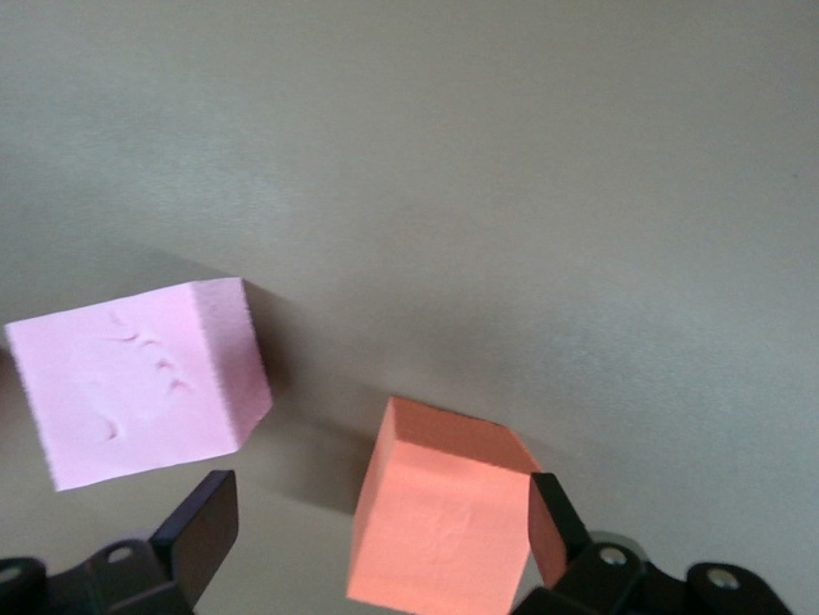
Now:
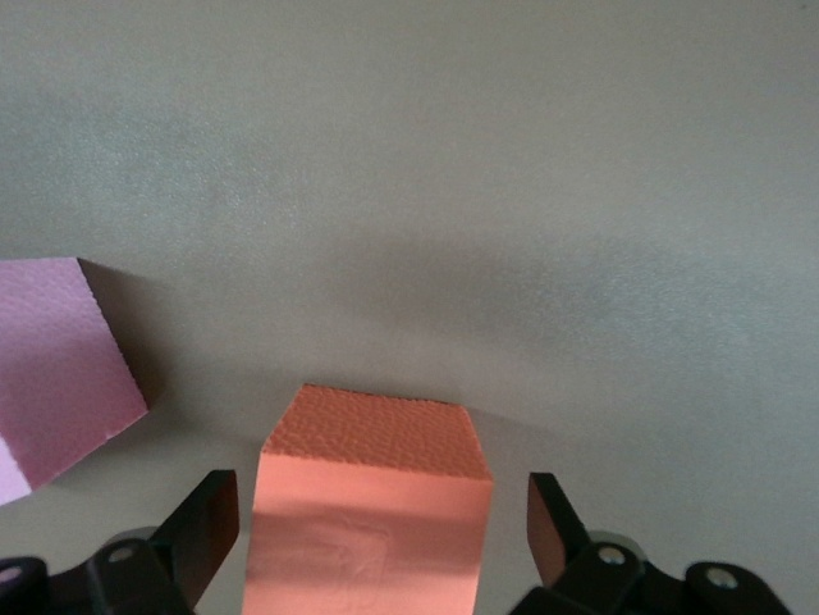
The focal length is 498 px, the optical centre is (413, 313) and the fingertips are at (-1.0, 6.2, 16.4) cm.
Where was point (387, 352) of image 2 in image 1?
[460, 381]
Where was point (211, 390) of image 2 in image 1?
[324, 393]
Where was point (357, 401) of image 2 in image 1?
[437, 413]
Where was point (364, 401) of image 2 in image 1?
[441, 414]
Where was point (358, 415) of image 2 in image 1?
[441, 423]
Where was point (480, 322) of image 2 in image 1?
[535, 368]
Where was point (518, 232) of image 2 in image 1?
[575, 306]
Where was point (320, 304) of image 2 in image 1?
[412, 339]
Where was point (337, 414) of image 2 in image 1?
[426, 420]
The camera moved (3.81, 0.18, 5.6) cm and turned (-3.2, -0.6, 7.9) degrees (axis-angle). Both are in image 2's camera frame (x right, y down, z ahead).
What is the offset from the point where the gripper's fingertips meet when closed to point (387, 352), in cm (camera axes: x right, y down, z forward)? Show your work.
Match in image 1: (460, 381)
Lens distortion: small
Corrected for the turn = (460, 381) rotated by (3.2, 0.6, -7.9) degrees = (472, 346)
Disparity in x = 472 - 387 = 85 px
Pixels from centre = 472 - 413 = 59 px
Depth = (focal length * move right - pixels from centre * move ahead) / disparity = (498 * 3.81 - 59 * 5.6) / 85 = (1897.38 - 330.4) / 85 = 1566.98 / 85 = 18.4 cm
Right of the camera = (x - centre x) * depth / focal length = (387 - 413) * 18.4 / 498 = -1.0 cm
Down from the camera = (y - centre y) * depth / focal length = (352 - 313) * 18.4 / 498 = 1.4 cm
From the fingertips = (right, down, depth) - fingertips = (-1.0, 1.4, 18.4) - (-1.0, 6.2, 16.4) = (0.0, -4.8, 2.0) cm
Would closing now pinch that exact spot? no
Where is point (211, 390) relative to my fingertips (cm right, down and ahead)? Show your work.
Match in image 1: (324, 393)
Lens distortion: small
Corrected for the turn = (324, 393) rotated by (3.2, 0.6, -7.9) degrees = (340, 376)
Disparity in x = 340 - 211 = 129 px
Pixels from centre = 340 - 413 = -73 px
Depth = (focal length * move right - pixels from centre * move ahead) / disparity = (498 * 3.81 - (-73) * 5.6) / 129 = (1897.38 - (-408.8)) / 129 = 2306.18 / 129 = 17.9 cm
Right of the camera = (x - centre x) * depth / focal length = (211 - 413) * 17.9 / 498 = -7.3 cm
Down from the camera = (y - centre y) * depth / focal length = (390 - 313) * 17.9 / 498 = 2.8 cm
From the fingertips = (right, down, depth) - fingertips = (-7.3, 2.8, 17.9) - (-1.0, 6.2, 16.4) = (-6.3, -3.4, 1.5) cm
Would closing now pinch that exact spot? no
